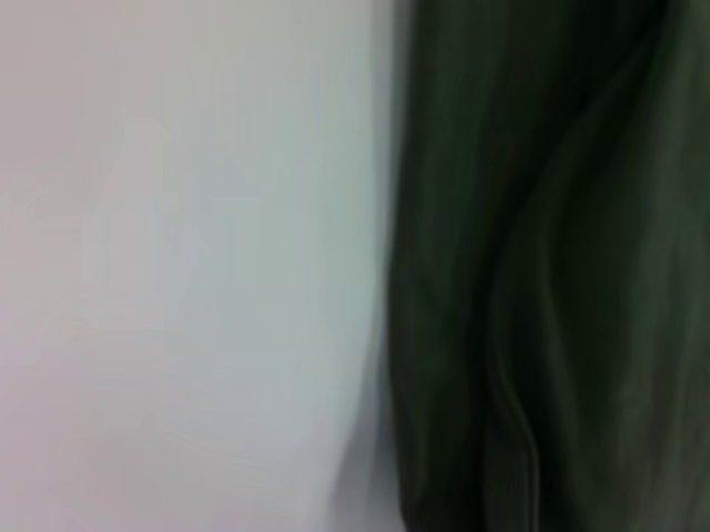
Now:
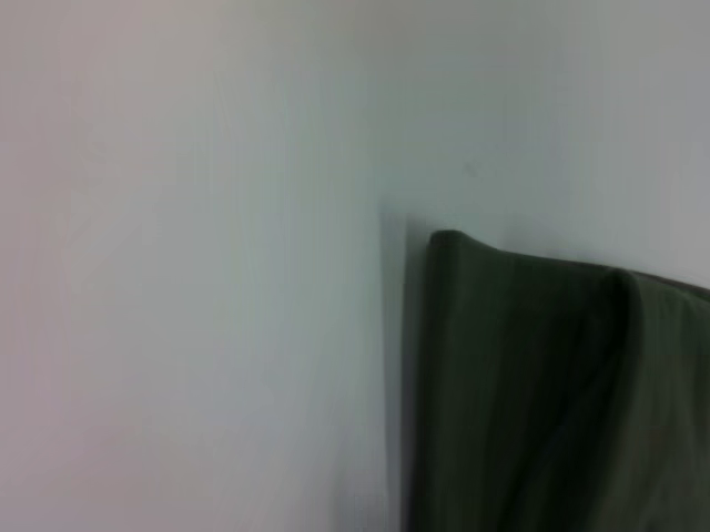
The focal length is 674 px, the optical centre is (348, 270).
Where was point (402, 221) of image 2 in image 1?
out of view
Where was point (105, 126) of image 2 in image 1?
out of view
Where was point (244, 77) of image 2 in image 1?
out of view
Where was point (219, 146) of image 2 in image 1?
out of view
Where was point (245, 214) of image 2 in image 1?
out of view
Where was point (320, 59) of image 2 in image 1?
out of view
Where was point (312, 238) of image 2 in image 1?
out of view
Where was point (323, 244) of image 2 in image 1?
out of view
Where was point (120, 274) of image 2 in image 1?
out of view
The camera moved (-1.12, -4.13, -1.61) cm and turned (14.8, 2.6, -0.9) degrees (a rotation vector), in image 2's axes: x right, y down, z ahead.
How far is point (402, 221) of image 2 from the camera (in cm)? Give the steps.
Match in image 1: out of view, so can't triangulate
Estimated depth: about 20.8 cm
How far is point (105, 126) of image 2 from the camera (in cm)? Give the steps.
Match in image 1: out of view, so can't triangulate
Estimated depth: about 16.1 cm
